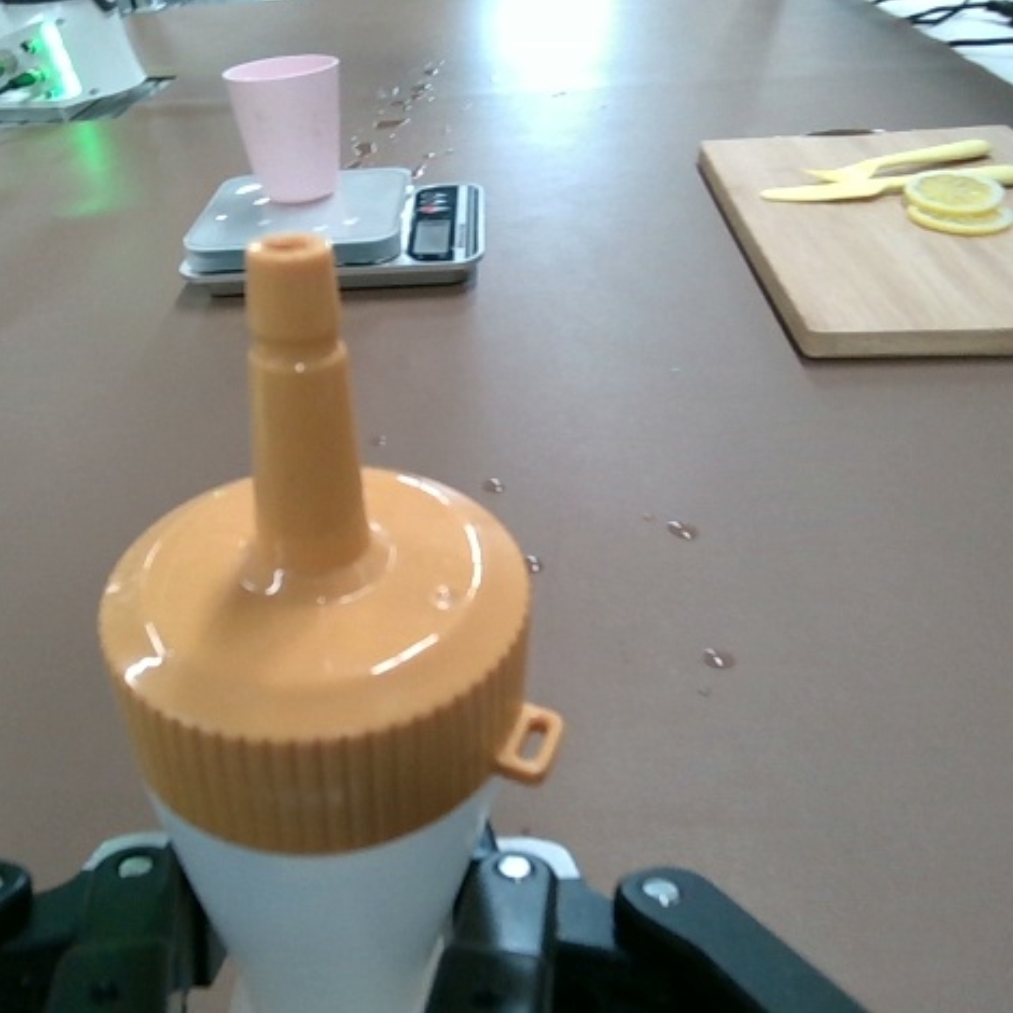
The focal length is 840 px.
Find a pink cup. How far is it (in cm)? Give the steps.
Location: (285, 98)
Edges: (278, 57), (297, 202)
Apparent size = √((297 − 278)² + (202 − 57)²) = 146 px
Physical size ≈ 10.1 cm
Depth = focal length × physical size / apparent size = 840 × 10.1 / 146 = 58.1 cm
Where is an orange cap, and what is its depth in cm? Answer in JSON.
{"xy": [313, 658], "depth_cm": 8.5}
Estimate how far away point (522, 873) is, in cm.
11.6
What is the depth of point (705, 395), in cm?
43.0
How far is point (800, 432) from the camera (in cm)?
39.9
